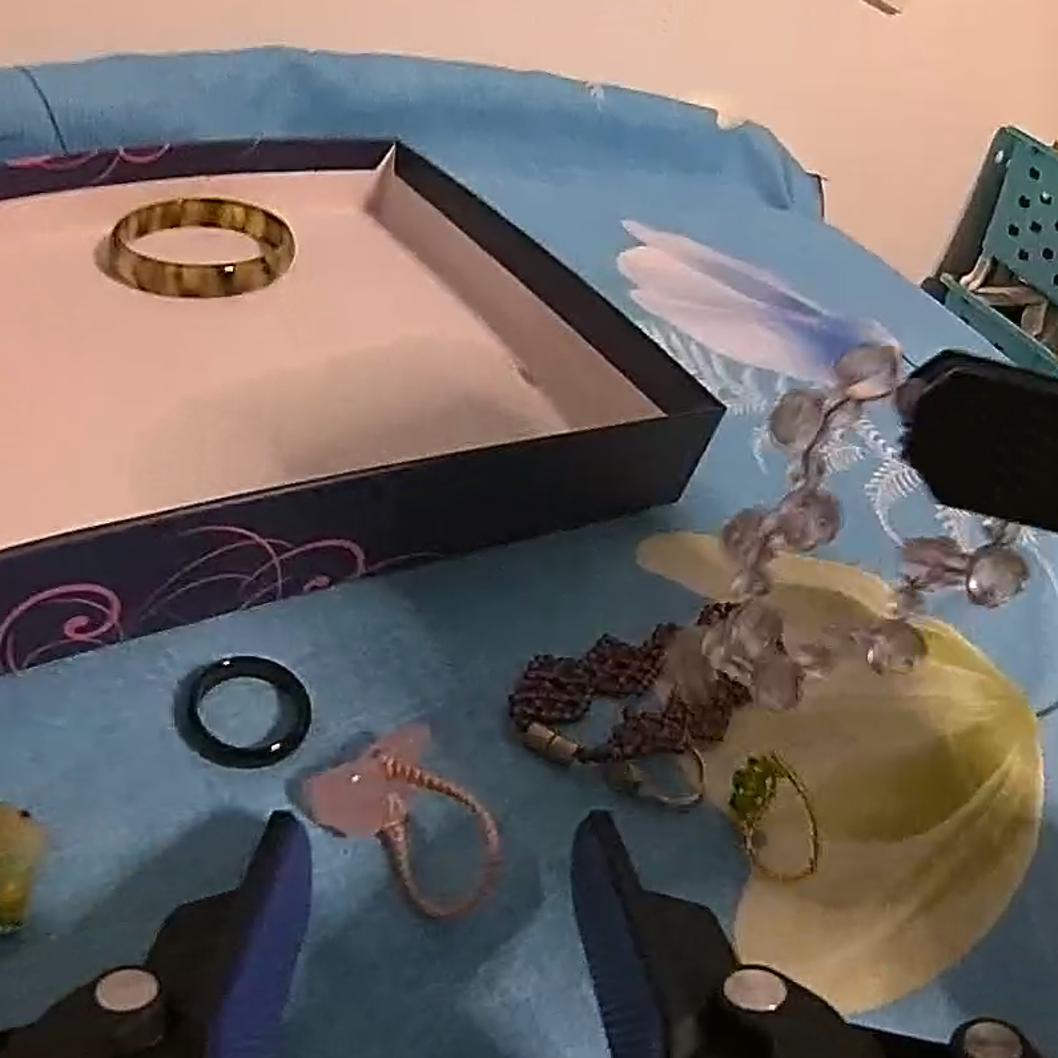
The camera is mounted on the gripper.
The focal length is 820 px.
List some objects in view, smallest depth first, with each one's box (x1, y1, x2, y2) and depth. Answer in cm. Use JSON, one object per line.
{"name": "pink hair tie", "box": [302, 724, 502, 920], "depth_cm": 13.6}
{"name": "black ring", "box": [177, 655, 313, 769], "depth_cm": 14.2}
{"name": "brown woven bracelet", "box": [508, 623, 749, 767], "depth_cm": 15.8}
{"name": "brown bangle bracelet", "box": [108, 197, 295, 298], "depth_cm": 25.2}

